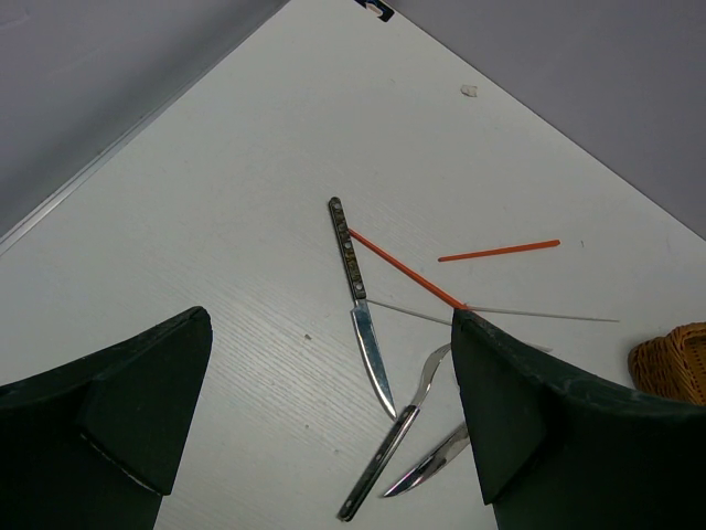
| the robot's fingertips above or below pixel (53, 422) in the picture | above |
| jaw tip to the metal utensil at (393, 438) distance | 29 cm |
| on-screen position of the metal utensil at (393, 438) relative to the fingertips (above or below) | below |
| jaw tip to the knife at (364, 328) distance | 28 cm |
